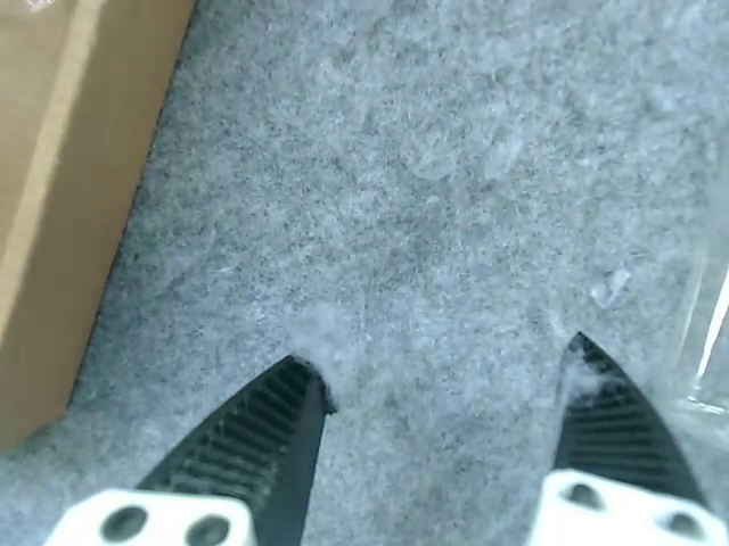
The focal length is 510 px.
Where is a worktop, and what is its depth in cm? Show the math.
Pixel: (457, 171)
Endpoints: (112, 273), (699, 273)
Apparent size = 699 − 112 = 587 px
Real size ≈ 16.4 cm
Distance from the camera = focal length × real size / apparent size = 510 × 16.4 / 587 = 14.2 cm
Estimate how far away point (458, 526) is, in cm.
14.9
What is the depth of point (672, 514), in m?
0.069
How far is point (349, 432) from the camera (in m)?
0.149
